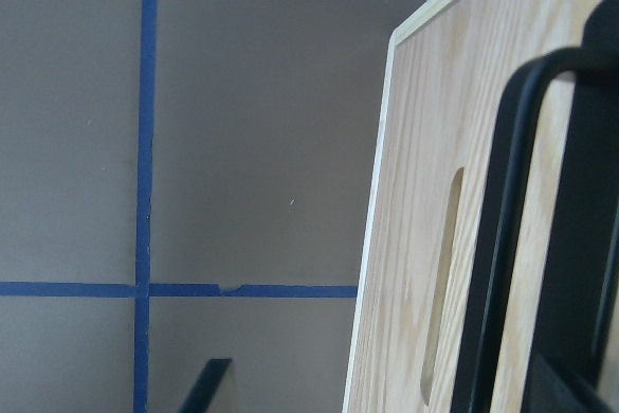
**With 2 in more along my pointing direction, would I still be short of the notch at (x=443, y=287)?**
Yes

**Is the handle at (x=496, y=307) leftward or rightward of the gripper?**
Right

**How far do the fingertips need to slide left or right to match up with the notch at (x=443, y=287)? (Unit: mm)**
35 mm right

